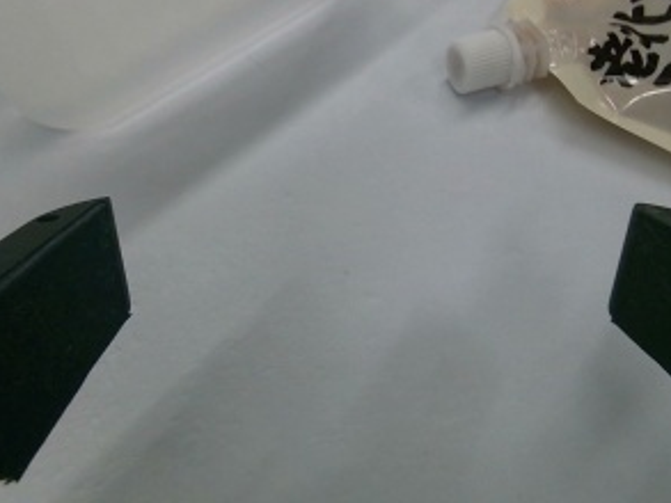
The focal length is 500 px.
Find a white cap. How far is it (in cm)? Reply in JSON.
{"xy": [484, 60], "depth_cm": 15.0}
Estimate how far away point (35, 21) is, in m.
0.13
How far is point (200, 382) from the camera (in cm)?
12.0
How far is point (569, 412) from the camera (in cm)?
11.2
